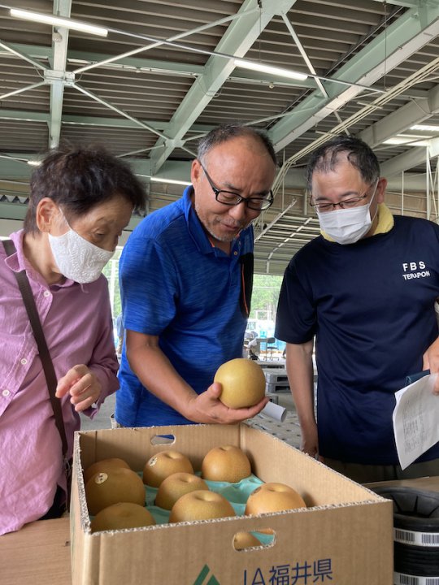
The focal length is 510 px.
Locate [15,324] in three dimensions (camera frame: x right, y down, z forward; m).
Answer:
(-0.49, 0.08, 1.23)

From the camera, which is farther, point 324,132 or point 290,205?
point 290,205

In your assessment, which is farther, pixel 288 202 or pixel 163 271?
pixel 288 202

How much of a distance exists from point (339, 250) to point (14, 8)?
12.6 ft

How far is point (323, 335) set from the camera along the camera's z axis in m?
1.93

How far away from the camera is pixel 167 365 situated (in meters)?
1.37

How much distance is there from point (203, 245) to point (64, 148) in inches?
18.8

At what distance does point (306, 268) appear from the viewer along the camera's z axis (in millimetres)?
1959

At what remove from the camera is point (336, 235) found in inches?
72.3

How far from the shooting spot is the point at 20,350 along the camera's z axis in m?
1.22

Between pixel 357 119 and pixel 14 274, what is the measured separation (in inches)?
268

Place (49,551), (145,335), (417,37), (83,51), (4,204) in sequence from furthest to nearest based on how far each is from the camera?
(4,204) → (83,51) → (417,37) → (145,335) → (49,551)

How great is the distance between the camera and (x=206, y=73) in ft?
21.2

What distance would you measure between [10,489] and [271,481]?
59cm

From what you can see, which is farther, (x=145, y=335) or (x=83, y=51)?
(x=83, y=51)

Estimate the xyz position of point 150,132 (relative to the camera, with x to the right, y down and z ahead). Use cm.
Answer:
(-120, -280, 901)

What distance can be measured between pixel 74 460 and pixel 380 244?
1346 millimetres

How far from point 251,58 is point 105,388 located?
588 centimetres

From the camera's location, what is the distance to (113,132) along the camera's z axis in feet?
28.9

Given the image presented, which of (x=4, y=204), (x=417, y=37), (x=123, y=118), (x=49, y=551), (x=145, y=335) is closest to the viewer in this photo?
(x=49, y=551)

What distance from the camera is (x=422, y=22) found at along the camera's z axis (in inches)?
195

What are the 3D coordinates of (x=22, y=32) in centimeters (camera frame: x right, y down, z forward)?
(-223, -294, 583)

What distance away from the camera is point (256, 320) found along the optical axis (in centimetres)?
2072
